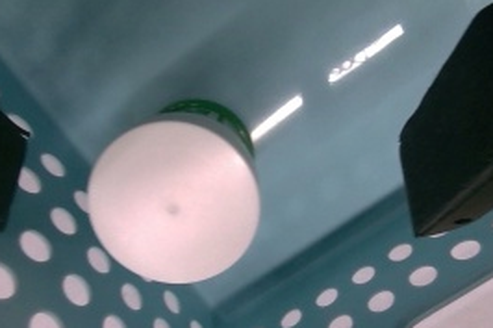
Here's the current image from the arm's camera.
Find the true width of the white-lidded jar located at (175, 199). Roughly 1.5 inches.
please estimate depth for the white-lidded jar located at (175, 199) Roughly 3.7 inches.
